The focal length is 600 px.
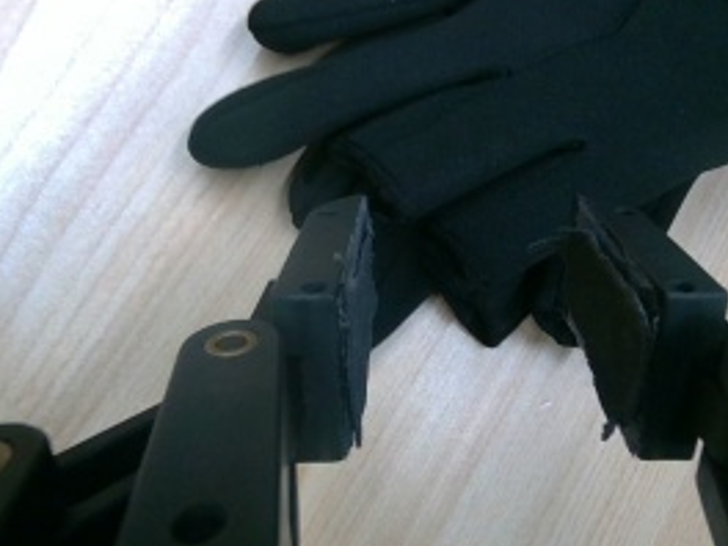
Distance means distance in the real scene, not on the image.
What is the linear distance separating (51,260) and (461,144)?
104mm

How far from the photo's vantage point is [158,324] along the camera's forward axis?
0.154 m

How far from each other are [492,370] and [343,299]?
0.094m

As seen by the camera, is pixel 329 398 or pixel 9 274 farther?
pixel 9 274

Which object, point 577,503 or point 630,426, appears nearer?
point 630,426

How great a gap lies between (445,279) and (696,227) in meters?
0.093

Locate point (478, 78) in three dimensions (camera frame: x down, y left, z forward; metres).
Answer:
(-0.054, -0.032, 0.162)

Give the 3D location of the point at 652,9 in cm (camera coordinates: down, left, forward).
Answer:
(-7.9, -8.6, 16.7)

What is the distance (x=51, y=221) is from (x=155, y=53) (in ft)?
0.167

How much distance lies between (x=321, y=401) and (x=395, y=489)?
0.085m

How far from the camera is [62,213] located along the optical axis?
0.503ft

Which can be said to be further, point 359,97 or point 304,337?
point 359,97

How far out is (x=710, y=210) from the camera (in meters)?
0.187

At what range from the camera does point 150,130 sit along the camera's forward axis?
0.159 metres

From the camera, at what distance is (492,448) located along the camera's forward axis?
0.164 metres

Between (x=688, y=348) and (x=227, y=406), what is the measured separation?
5.8 centimetres

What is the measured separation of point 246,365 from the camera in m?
0.073

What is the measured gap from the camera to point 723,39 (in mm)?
164

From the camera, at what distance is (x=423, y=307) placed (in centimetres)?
16.6

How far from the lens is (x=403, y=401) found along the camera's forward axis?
162 millimetres

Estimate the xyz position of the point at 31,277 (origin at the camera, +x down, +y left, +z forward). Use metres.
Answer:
(0.001, 0.078, 0.151)
